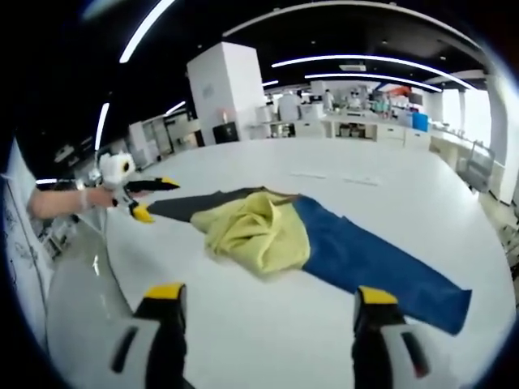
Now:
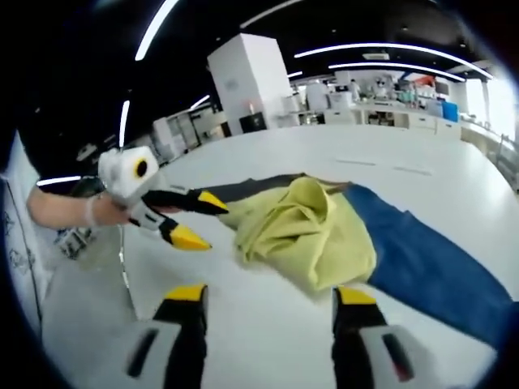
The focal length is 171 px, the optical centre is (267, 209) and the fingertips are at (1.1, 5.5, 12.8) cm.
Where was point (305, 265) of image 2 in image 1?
[254, 256]
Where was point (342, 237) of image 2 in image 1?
[286, 236]
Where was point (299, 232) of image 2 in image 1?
[252, 234]
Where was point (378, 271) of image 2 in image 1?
[310, 261]
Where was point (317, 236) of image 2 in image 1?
[265, 236]
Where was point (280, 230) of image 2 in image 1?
[237, 232]
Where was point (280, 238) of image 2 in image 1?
[238, 238]
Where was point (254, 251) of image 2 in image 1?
[220, 248]
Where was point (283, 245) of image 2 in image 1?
[240, 243]
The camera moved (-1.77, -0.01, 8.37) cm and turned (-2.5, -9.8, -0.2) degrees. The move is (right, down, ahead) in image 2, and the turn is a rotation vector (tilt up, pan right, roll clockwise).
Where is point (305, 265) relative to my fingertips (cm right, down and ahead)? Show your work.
Match in image 1: (254, 256)
Lens distortion: too large to triangulate
Depth by eye ≈ 17.6 cm
Right of the camera ≈ 4.1 cm
Down from the camera ≈ 6.2 cm
From the fingertips = (right, down, depth) - fingertips = (4.1, 6.2, 17.6) - (1.1, 5.5, 12.8) = (3.0, 0.7, 4.8) cm
Between the fingers? no
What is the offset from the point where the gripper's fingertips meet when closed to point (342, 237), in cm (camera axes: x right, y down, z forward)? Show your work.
Match in image 1: (286, 236)
Lens distortion: too large to triangulate
Depth by eye ≈ 21.5 cm
Right of the camera ≈ 10.2 cm
Down from the camera ≈ 3.8 cm
From the fingertips = (right, down, depth) - fingertips = (10.2, 3.8, 21.5) - (1.1, 5.5, 12.8) = (9.1, -1.7, 8.7) cm
Between the fingers? no
